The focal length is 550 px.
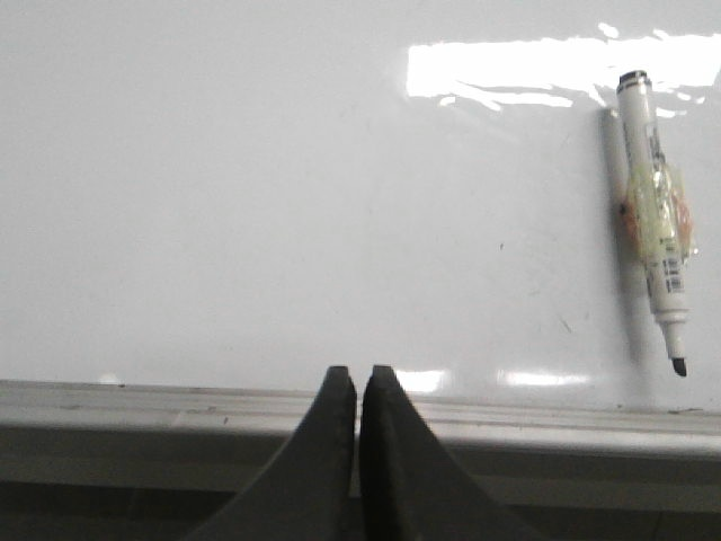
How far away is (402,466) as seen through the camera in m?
0.077

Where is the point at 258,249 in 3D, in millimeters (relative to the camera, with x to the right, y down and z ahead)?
(-47, 1, 256)

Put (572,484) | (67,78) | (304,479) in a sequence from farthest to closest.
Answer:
(67,78)
(572,484)
(304,479)

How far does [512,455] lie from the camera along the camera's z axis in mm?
236

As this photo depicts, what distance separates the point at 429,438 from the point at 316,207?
18.4cm

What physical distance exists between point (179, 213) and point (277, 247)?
0.048 m

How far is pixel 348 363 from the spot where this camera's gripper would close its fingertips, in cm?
13.3

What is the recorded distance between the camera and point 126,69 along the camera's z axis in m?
0.270

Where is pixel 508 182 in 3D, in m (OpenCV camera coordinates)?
(0.069, -0.031, 0.261)

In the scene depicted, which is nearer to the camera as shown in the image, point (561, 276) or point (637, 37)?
point (561, 276)

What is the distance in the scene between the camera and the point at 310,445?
8.1cm

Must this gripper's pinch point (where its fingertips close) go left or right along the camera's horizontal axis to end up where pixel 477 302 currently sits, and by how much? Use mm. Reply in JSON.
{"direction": "right", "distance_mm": 53}

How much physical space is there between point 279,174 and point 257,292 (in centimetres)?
5.7

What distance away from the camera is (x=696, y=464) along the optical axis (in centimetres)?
23.7

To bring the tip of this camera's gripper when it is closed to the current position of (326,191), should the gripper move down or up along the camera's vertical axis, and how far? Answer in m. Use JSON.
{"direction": "up", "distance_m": 0.060}

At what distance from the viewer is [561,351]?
0.248 meters

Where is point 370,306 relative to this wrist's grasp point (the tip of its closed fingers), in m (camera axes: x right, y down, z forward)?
(0.005, -0.007, 0.136)

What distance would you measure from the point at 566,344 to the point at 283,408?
12.8 cm

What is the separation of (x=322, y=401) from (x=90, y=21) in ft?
0.849

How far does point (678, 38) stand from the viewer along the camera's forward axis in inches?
10.78

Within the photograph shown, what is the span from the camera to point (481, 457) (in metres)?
0.237

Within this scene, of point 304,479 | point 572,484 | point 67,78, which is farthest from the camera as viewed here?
point 67,78

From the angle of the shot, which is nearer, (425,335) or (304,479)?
(304,479)

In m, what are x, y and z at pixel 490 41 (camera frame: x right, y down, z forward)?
(0.063, -0.101, 0.273)

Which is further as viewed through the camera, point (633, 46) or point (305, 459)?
point (633, 46)

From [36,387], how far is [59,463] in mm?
34

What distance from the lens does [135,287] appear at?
0.831 feet
